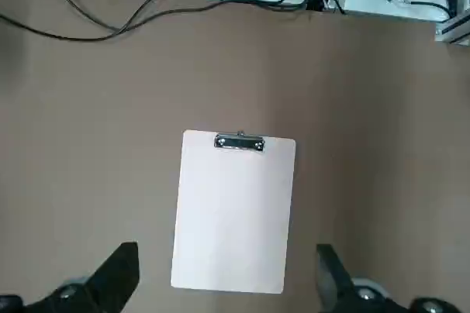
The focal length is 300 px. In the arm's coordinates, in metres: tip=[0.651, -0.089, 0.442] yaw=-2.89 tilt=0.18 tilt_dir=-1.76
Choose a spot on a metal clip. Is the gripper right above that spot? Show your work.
Metal clip: at (242, 142)
Where the gripper would land: (227, 184)
Offset right in the image: about 0.030 m
Offset up in the image: about 0.083 m
Image right, in the arm's axes = (cos(yaw), sin(yaw)) = (cos(-2.89), sin(-2.89)) = (-0.969, -0.249)
Image up, in the arm's axes = (-sin(yaw), cos(yaw)) = (0.249, -0.969)
Move = offset right * image right + offset up * image up = 0.030 * (-0.969, -0.249) + 0.083 * (0.249, -0.969) = (-0.008, -0.088) m
New position = tip + move = (0.651, -0.089) + (-0.008, -0.088) = (0.643, -0.177) m
Length of the move = sqrt((-0.008)^2 + (-0.088)^2) = 0.088 m
Lined up (within 0.02 m)? 0.088 >= 0.02, so no
